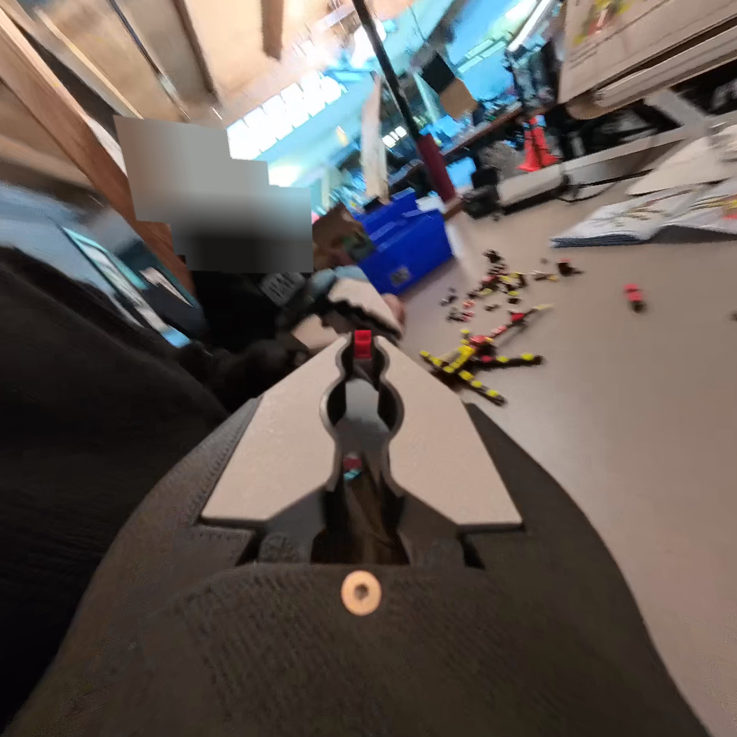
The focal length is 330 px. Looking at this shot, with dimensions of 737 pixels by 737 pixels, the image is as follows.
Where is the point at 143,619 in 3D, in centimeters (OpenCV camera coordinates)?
(-3.4, 3.8, 5.0)

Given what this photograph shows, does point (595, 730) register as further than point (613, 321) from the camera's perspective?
No

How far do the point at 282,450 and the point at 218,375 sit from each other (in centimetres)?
37.3

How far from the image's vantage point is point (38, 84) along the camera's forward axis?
4.884ft

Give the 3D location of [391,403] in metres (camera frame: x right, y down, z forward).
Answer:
(0.007, 0.011, 0.102)

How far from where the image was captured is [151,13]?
342.2 cm

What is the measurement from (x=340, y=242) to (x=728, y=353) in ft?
2.13

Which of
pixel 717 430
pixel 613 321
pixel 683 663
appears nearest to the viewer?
pixel 683 663

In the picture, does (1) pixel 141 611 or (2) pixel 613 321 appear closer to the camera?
(1) pixel 141 611

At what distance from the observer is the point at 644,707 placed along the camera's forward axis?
4.1 cm

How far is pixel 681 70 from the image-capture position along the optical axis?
343 millimetres

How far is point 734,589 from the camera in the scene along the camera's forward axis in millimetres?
142

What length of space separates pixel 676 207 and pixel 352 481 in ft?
1.55

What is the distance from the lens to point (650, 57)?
364 millimetres

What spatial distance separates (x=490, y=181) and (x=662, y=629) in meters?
0.90

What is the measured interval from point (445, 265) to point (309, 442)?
2.238ft

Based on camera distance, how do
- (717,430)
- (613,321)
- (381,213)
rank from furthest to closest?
(381,213) → (613,321) → (717,430)

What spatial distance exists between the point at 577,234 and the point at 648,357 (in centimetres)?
27.8

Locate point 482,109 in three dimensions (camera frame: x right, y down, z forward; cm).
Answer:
(103.3, -234.8, 297.6)

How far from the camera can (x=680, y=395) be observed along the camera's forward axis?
218 mm

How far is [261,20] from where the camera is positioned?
15.169 feet

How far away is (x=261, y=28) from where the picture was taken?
4785 millimetres
